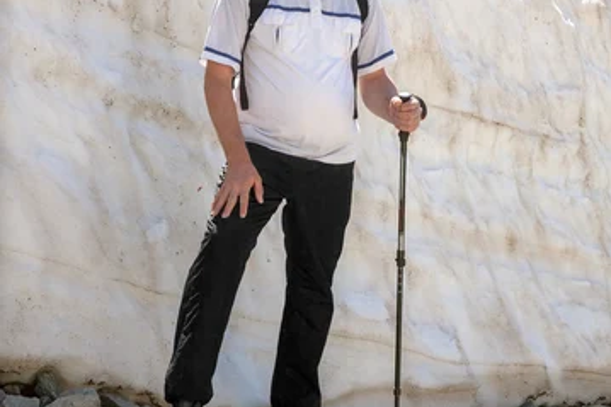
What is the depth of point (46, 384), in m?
7.395
